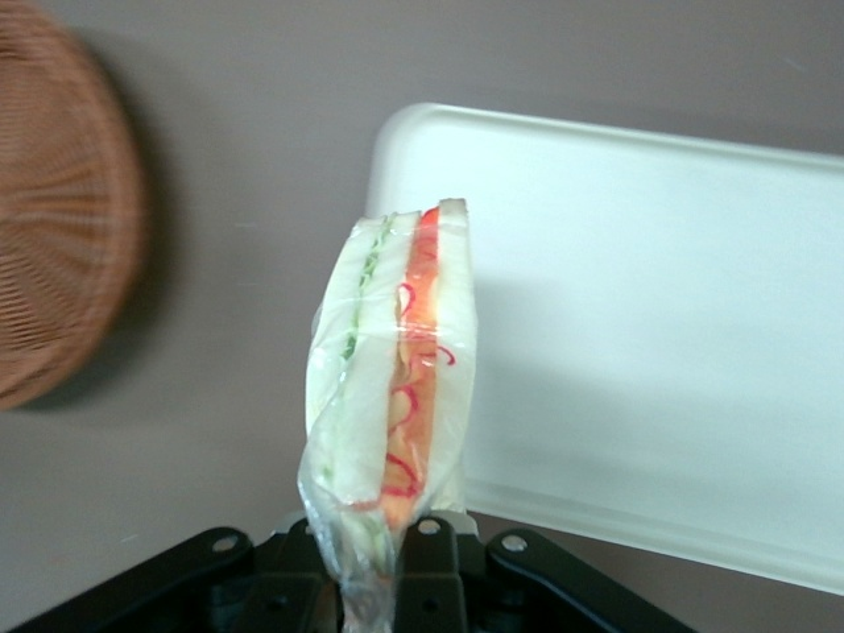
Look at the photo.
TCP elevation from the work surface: 19.6 cm.
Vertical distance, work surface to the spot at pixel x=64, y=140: 1.7 cm.
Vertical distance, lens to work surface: 34.9 cm.
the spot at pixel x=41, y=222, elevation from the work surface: 1.6 cm.
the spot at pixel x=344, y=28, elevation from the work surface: 0.0 cm.
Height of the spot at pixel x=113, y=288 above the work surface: 5.4 cm.
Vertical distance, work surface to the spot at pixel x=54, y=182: 1.6 cm.
